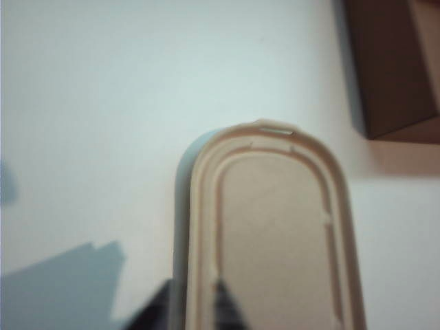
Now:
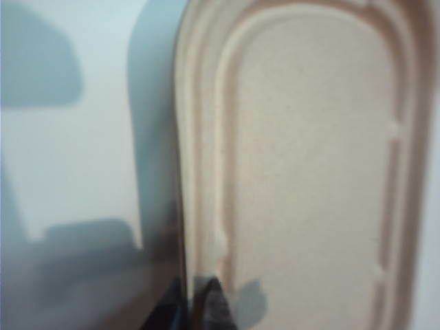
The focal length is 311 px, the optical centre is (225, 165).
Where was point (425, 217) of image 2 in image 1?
[359, 259]
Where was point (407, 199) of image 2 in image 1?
[344, 243]
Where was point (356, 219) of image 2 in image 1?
[310, 249]
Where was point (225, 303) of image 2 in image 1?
on the gripper
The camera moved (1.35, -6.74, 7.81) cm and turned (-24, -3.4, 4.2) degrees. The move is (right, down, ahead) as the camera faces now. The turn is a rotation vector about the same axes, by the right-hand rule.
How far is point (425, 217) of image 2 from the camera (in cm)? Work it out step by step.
Match in image 1: (359, 259)
Lens distortion: small
Without the rotation = (359, 259) rotated by (24, 3.4, -4.2) degrees = (379, 116)
Disparity in y = 116 - 217 = -101 px
Pixels from centre = 116 - 165 = -49 px
Depth = (focal length × move down - pixels from centre × move ahead) / disparity = (311 × (-6.74) - (-49) × 7.81) / (-101) = (-2096.14 - (-382.69)) / (-101) = -1713.45 / (-101) = 17.0 cm
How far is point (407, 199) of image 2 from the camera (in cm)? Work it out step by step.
Match in image 1: (344, 243)
Lens distortion: small
Without the rotation = (344, 243) rotated by (24, 3.4, -4.2) degrees = (365, 101)
Disparity in y = 101 - 199 = -98 px
Pixels from centre = 101 - 165 = -64 px
Depth = (focal length × move down - pixels from centre × move ahead) / disparity = (311 × (-6.74) - (-64) × 7.81) / (-98) = (-2096.14 - (-499.84)) / (-98) = -1596.3 / (-98) = 16.3 cm
